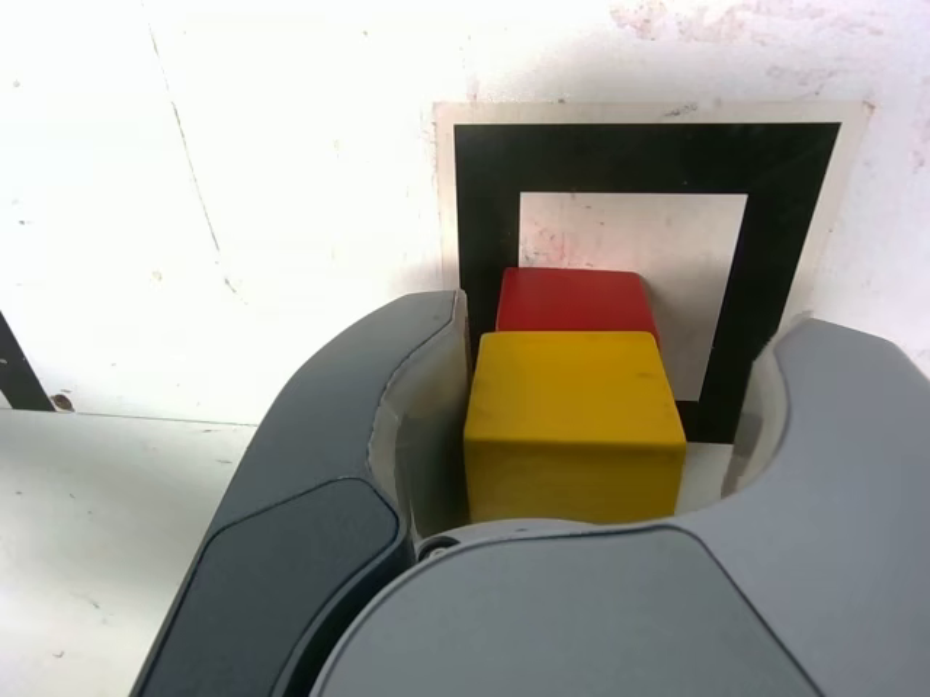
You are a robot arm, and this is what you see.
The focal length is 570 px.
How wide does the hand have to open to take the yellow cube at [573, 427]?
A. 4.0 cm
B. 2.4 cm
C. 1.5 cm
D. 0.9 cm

A

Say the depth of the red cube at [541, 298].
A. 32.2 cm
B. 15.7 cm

B

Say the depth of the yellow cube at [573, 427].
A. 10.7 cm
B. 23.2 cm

A

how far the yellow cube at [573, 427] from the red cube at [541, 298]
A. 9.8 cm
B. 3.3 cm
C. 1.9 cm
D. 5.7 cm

D

